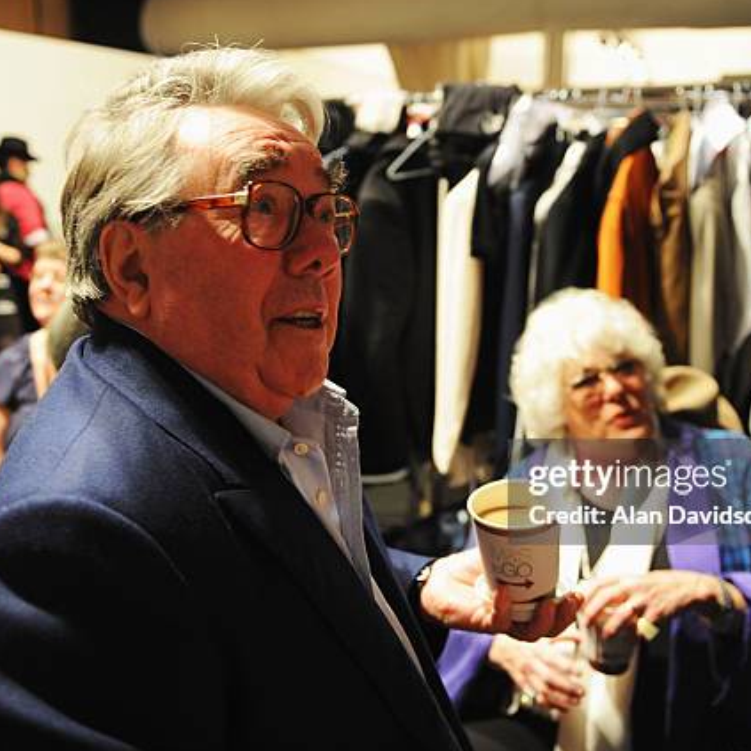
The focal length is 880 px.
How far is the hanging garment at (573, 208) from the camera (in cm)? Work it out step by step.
Edges: (603, 132), (533, 305)
Physical size ≈ 41.0 cm
Size in the image = √((603 - 533)² + (305 - 132)²) = 187 px
Distance from the camera = focal length × physical size / size in the image = 880 × 41.0 / 187 = 192.9 cm
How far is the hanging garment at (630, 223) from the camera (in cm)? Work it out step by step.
Edges: (646, 147), (646, 316)
Physical size ≈ 35.9 cm
Size in the image = 316 - 147 = 169 px
Distance from the camera = focal length × physical size / size in the image = 880 × 35.9 / 169 = 186.9 cm
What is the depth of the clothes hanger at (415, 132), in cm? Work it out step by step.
Edges: (415, 96), (411, 180)
Physical size ≈ 20.4 cm
Size in the image = √((415 - 411)² + (180 - 96)²) = 84 px
Distance from the camera = focal length × physical size / size in the image = 880 × 20.4 / 84 = 213.7 cm
